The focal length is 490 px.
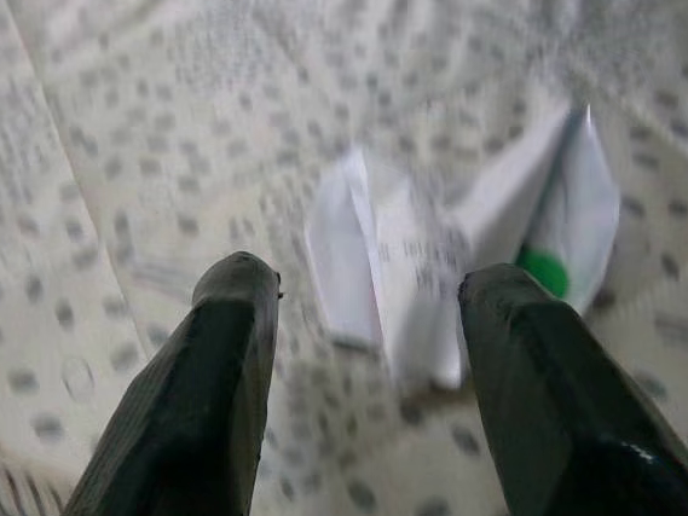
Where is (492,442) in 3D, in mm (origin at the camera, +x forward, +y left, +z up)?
(83, -25, -31)

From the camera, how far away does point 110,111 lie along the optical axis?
0.212 meters

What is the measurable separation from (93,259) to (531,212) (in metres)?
0.146

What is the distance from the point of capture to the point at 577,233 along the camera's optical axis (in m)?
0.154

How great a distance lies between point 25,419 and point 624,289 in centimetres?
18.7

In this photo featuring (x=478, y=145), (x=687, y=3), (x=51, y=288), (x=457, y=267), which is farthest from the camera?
(x=687, y=3)

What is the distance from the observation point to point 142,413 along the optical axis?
2.34 inches

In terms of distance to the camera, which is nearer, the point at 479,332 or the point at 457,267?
the point at 479,332

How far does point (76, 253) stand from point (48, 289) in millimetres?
16

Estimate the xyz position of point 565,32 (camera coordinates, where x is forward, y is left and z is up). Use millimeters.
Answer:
(241, -107, 110)

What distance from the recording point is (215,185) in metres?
0.187

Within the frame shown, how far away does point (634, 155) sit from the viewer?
19.5 cm

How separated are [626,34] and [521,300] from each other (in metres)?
0.226

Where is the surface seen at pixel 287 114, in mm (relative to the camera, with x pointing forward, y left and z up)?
(209, 24, 61)

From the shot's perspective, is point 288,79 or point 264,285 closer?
point 264,285

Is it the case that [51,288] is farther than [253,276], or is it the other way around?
[51,288]

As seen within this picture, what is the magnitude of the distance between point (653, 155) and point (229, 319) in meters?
0.192

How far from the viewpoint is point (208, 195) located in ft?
0.606

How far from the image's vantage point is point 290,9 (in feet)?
0.829

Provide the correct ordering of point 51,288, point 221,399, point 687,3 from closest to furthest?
point 221,399
point 51,288
point 687,3

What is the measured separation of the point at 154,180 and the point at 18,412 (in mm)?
92

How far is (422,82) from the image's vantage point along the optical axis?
8.64 inches

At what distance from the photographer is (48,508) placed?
0.128 meters
